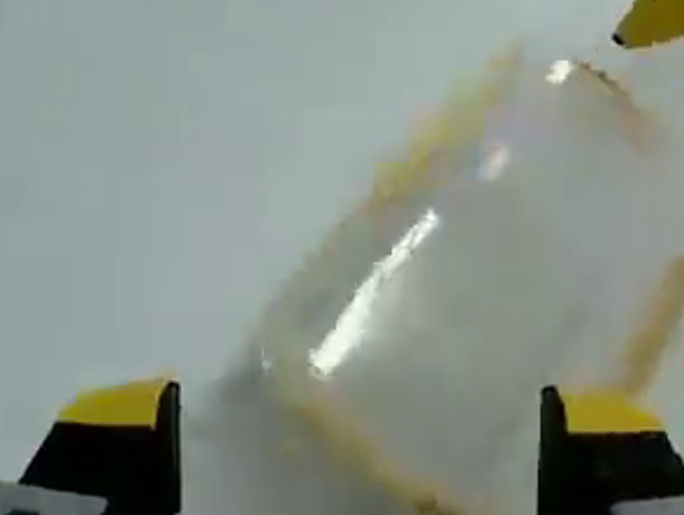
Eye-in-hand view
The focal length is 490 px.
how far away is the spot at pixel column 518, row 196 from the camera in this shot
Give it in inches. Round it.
about 9 in
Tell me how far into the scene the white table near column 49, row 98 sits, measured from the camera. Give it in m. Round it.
about 0.22 m
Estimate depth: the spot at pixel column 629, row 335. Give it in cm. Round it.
about 22 cm
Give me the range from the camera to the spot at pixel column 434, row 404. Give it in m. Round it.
about 0.20 m
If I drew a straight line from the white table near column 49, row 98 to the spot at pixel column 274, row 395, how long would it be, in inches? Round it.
about 8 in
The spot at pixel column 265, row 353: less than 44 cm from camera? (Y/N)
Y
